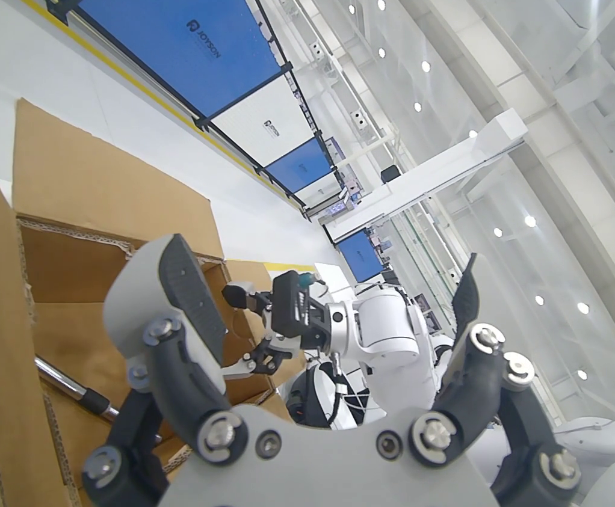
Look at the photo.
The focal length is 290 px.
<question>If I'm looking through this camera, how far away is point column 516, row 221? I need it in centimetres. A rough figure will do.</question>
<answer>581</answer>
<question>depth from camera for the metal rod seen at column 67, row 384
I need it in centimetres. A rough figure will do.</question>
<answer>34</answer>
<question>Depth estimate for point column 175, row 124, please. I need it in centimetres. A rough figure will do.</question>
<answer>239</answer>
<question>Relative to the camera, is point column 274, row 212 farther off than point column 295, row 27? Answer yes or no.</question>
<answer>No</answer>
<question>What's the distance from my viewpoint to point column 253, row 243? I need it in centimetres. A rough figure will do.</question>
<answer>277</answer>
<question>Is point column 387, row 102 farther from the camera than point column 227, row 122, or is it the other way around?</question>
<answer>point column 387, row 102</answer>
